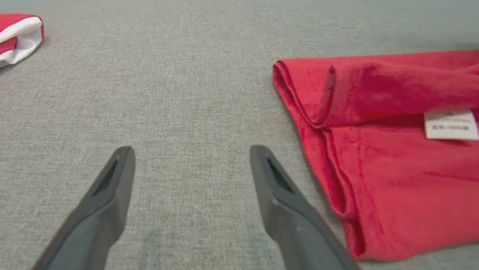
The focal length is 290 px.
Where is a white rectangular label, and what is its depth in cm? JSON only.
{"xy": [450, 124], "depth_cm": 15.6}
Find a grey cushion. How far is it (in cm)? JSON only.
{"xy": [146, 74], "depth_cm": 22.3}
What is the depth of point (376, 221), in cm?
12.9
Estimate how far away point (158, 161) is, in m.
0.16
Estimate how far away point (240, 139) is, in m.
0.17
